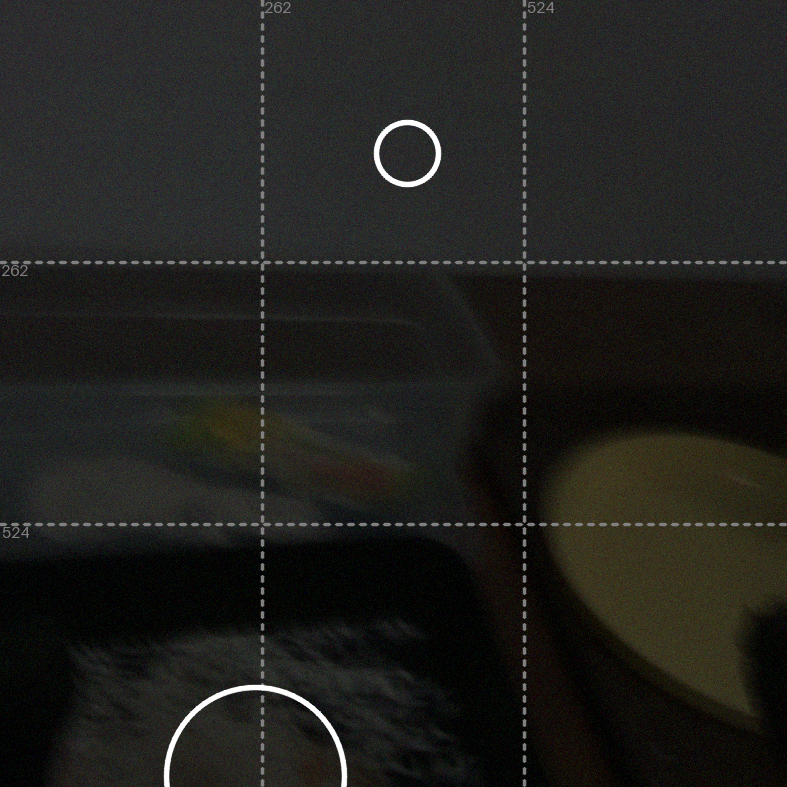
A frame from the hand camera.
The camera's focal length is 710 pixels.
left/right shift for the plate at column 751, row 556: Right: 6.7 inches.
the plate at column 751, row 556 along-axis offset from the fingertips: 8.2 inches.
